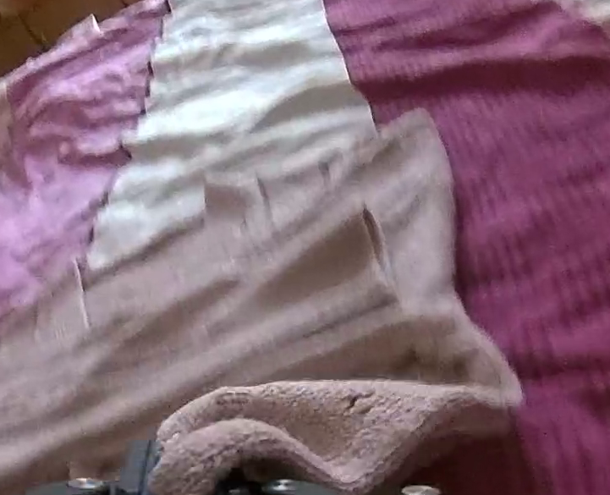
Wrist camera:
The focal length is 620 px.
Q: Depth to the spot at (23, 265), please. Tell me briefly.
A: I'd estimate 25.6 in.
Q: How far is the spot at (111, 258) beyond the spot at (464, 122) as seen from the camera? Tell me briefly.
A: 5.0 in behind.
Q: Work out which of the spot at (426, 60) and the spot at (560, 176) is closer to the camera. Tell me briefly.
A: Going with the spot at (560, 176).
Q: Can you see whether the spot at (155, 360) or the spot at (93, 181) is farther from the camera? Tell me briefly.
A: The spot at (93, 181) is the more distant one.
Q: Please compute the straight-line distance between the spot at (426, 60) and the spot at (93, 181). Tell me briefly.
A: My estimate is 17.8 in.
